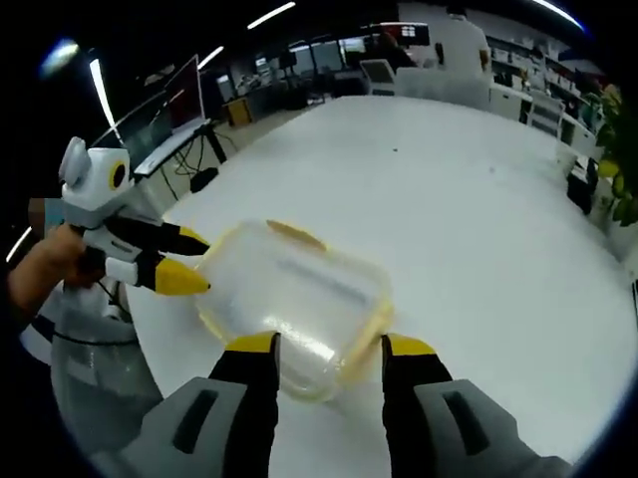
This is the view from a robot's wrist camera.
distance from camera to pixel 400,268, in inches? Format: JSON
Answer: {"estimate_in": 8.6}
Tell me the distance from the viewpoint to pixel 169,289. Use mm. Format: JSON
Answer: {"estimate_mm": 128}
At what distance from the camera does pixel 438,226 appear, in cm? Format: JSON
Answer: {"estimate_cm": 24.4}
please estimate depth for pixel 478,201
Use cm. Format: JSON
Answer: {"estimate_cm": 25.5}
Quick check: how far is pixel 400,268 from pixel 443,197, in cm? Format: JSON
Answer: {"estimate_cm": 14.4}
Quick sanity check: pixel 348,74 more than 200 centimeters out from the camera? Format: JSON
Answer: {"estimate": true}
